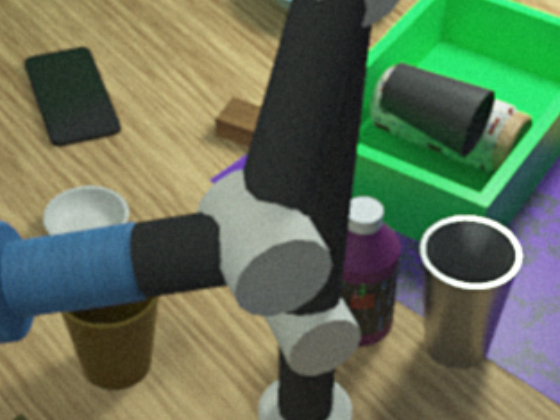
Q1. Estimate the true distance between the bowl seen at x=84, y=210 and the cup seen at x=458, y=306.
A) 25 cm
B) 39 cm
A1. B) 39 cm

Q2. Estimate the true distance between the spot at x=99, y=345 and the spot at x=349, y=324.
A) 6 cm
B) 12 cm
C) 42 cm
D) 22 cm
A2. D) 22 cm

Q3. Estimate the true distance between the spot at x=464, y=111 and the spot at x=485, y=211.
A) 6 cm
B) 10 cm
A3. B) 10 cm

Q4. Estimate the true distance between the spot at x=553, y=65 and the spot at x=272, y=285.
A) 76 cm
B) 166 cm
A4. A) 76 cm

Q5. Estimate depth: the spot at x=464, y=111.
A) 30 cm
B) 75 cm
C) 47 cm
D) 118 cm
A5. D) 118 cm

